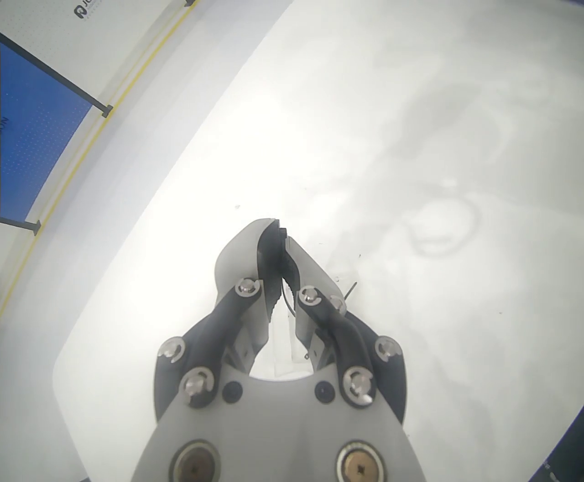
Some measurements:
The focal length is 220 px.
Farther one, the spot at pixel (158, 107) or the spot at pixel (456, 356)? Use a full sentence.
Looking at the spot at pixel (158, 107) and the spot at pixel (456, 356), the one further back is the spot at pixel (158, 107).

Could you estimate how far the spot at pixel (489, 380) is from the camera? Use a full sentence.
Along the camera's viewing axis, the spot at pixel (489, 380) is 173 millimeters out.

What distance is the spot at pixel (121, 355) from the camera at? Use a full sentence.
The spot at pixel (121, 355) appears at a camera distance of 342 millimeters.

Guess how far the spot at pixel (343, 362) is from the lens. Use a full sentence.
The photo places the spot at pixel (343, 362) at a depth of 64 millimeters.

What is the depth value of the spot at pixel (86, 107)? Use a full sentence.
Along the camera's viewing axis, the spot at pixel (86, 107) is 2011 millimeters out.

